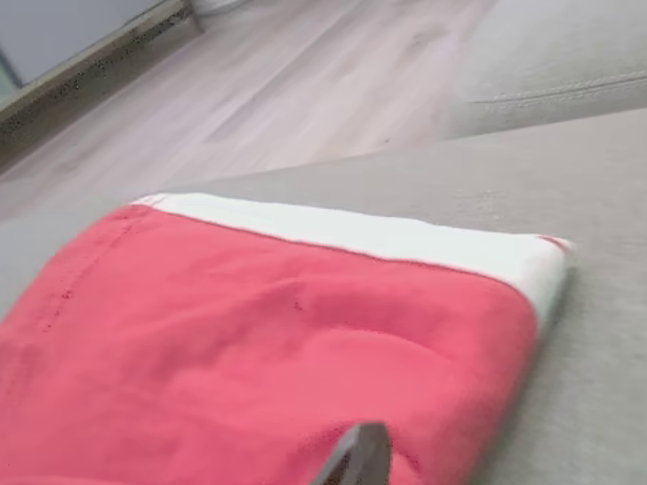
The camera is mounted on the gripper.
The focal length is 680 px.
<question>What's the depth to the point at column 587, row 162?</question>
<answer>10.8 inches</answer>
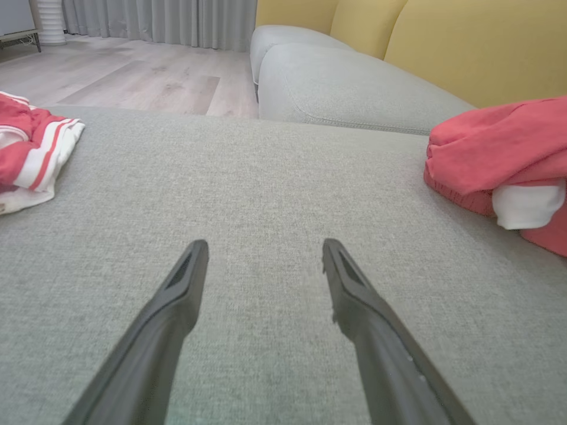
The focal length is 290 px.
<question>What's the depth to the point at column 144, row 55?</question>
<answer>98.7 inches</answer>
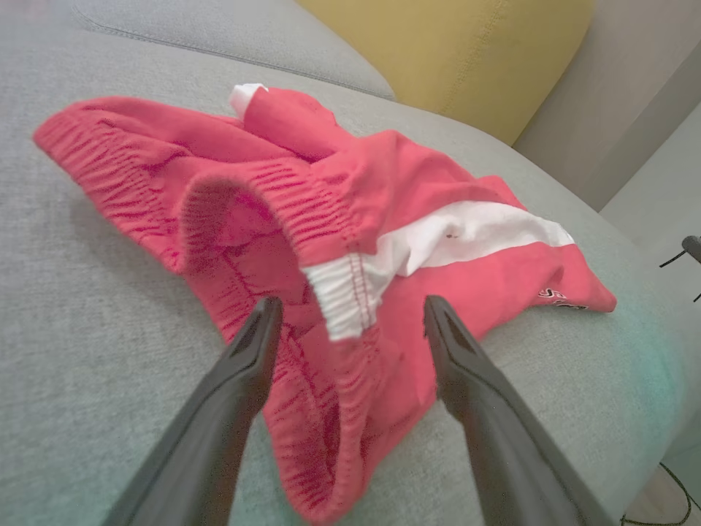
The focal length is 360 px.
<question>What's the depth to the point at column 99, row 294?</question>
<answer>4.7 inches</answer>
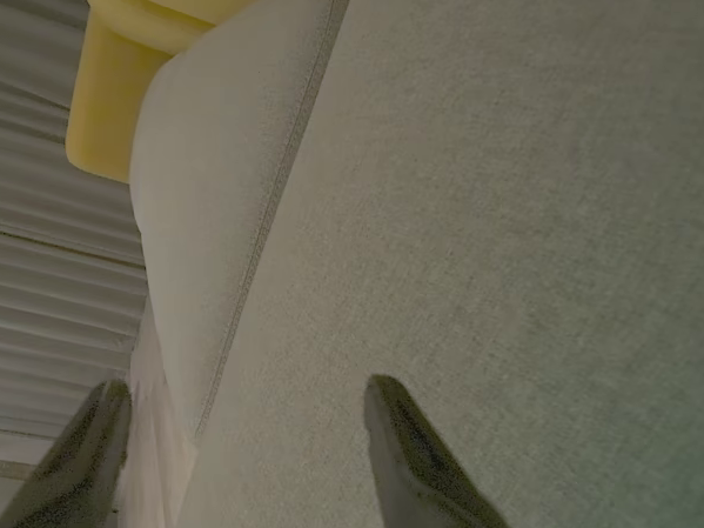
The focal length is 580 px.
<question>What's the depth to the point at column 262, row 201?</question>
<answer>22.9 inches</answer>
